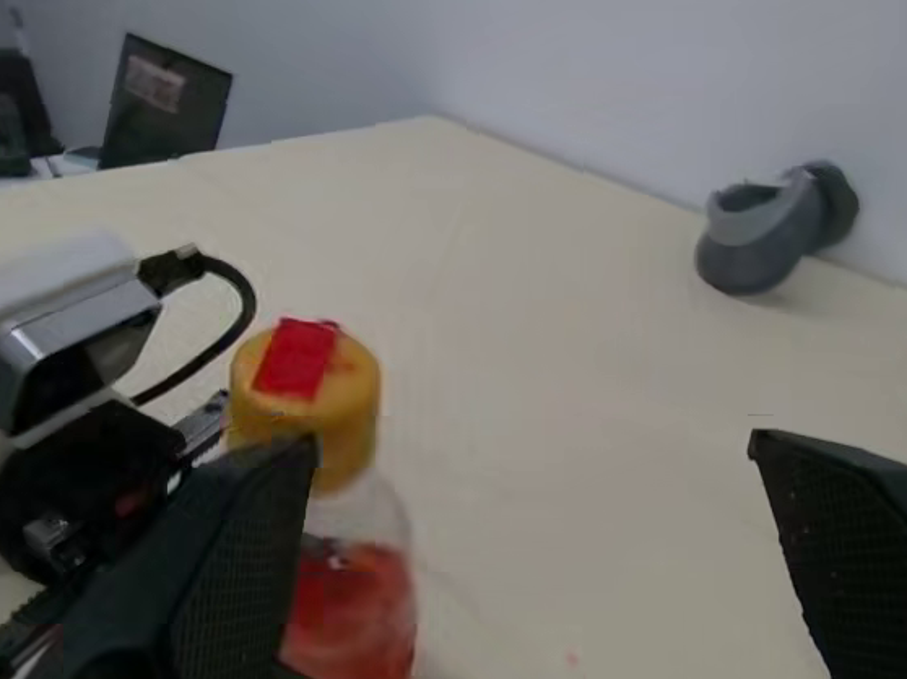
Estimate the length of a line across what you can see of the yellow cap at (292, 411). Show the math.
Real size ≈ 2.7 cm
Opposite edges: (232, 410), (378, 413)
Size in the image = √((378 − 232)² + (413 − 410)²) = 146 px
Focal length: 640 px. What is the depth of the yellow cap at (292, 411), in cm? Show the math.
Distance from the camera = focal length × real size ÷ size in the image = 640 × 2.7 ÷ 146 = 11.8 cm
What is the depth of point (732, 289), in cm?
54.1
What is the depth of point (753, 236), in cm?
50.3
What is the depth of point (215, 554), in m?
0.064
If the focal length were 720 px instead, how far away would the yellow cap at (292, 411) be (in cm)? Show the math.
Distance from the camera = focal length × real size ÷ size in the image = 720 × 2.7 ÷ 146 = 13.3 cm
